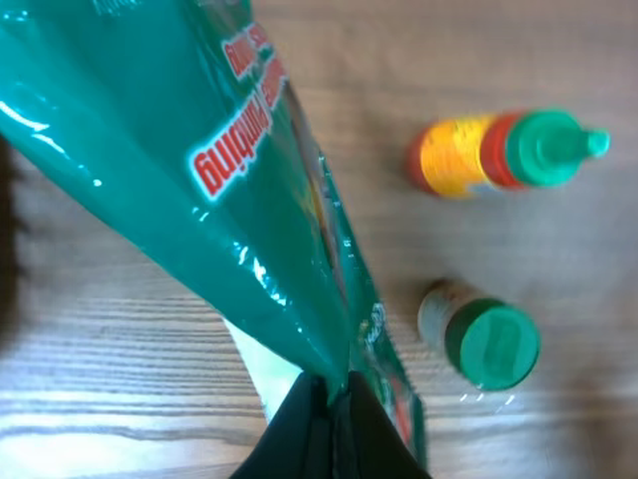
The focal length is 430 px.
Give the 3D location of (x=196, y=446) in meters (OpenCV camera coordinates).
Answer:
(-0.105, 0.178, 0.372)

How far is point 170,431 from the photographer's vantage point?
36.7 centimetres

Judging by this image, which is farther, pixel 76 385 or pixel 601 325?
pixel 601 325

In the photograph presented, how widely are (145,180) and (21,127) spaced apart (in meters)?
0.020

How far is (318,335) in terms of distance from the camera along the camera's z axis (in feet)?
0.290

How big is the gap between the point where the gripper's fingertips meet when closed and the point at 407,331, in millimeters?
305

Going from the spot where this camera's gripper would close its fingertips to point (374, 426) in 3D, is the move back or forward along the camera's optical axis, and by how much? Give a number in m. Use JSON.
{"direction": "back", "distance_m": 0.028}

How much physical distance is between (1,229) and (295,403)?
347 mm

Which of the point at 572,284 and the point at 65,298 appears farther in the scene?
the point at 572,284

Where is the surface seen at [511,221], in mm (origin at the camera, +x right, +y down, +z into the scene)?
(175, -16, 385)

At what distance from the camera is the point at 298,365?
0.090 m

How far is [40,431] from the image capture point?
35.2cm

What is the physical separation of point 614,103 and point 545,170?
0.807ft

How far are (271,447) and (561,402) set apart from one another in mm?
456

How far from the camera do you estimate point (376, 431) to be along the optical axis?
6.5 centimetres

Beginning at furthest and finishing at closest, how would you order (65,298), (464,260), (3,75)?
(464,260) → (65,298) → (3,75)

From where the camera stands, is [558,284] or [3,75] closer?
[3,75]

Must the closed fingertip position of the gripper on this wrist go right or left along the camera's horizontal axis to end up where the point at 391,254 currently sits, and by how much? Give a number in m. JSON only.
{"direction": "right", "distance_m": 0.061}

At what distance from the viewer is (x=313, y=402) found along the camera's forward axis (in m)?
0.077

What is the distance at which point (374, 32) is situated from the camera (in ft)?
1.141

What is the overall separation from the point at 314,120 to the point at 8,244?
253 mm

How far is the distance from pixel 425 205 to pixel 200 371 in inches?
9.39

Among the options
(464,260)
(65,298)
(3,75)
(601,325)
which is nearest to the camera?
(3,75)

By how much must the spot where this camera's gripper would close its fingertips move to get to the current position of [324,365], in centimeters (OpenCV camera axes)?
(-0.1, -0.8, -0.7)

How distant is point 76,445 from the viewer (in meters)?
0.358

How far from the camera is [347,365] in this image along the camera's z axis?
0.309 feet

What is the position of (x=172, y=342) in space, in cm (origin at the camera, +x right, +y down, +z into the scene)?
(-12.0, 8.5, 35.8)
